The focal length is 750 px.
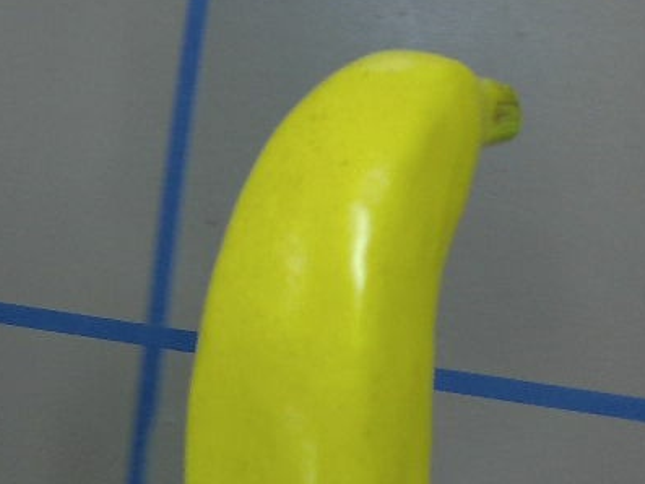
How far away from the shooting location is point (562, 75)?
0.365 meters

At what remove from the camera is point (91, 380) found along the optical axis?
349mm

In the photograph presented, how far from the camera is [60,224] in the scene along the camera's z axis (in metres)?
0.357

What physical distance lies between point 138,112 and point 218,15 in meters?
0.063

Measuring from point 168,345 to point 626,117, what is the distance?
0.785 feet

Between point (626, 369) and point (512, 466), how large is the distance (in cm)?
6.7

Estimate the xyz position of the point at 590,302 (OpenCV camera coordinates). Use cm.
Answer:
(12.1, 2.8, 35.4)

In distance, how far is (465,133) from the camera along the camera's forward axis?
0.451 feet

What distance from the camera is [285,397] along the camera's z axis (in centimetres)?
10.8

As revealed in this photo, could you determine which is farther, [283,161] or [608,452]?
[608,452]

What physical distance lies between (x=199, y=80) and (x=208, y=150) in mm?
36

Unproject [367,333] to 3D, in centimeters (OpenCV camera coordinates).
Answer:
(0.6, 1.3, 11.0)

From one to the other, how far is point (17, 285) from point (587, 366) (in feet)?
0.885

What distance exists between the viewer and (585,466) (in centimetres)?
34.7

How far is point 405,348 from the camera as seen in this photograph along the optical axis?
0.113 metres

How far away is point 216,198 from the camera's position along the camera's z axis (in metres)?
0.359

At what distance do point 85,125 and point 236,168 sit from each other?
7.9 centimetres

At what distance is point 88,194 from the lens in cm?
35.9

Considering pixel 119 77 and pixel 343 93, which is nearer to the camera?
pixel 343 93

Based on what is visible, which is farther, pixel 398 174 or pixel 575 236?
pixel 575 236

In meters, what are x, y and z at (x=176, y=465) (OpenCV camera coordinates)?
(-0.068, 0.104, 0.345)
